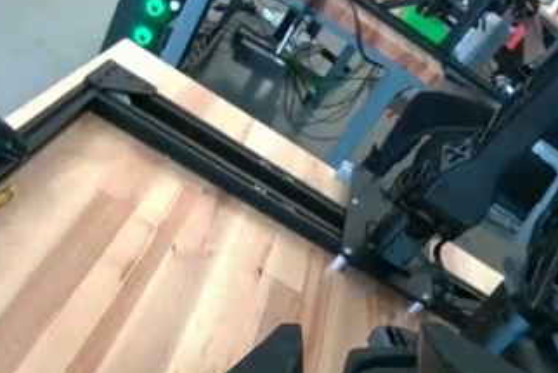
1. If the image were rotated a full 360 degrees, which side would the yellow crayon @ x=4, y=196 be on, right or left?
Left
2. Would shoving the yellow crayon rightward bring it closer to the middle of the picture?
Yes
